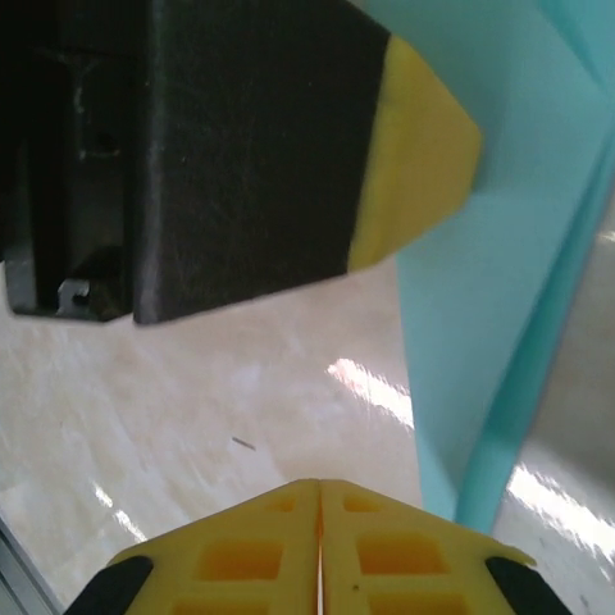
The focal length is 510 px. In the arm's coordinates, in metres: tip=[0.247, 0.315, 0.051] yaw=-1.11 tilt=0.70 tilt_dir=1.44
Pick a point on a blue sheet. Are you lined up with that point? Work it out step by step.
Blue sheet: pixel (551, 73)
Where the gripper would land if lowered straight down: (415, 441)
Offset right in the picture ≈ 0.030 m
Offset up in the picture ≈ 0.083 m
Picture right, in the arm's axes = (cos(yaw), sin(yaw)) = (cos(-1.11), sin(-1.11)) = (0.445, -0.896)
Picture up, in the arm's axes = (-sin(yaw), cos(yaw)) = (0.896, 0.445)
Move = offset right × picture right + offset up × picture up = 0.030 × (0.445, -0.896) + 0.083 × (0.896, 0.445) = (0.088, 0.010) m
Target = tip + move = (0.247, 0.315) + (0.088, 0.010) = (0.335, 0.325) m
Distance to move = √(0.088² + 0.010²) = 0.089 m
Lined up (within 0.02 m)? 0.089 ≥ 0.02, so no
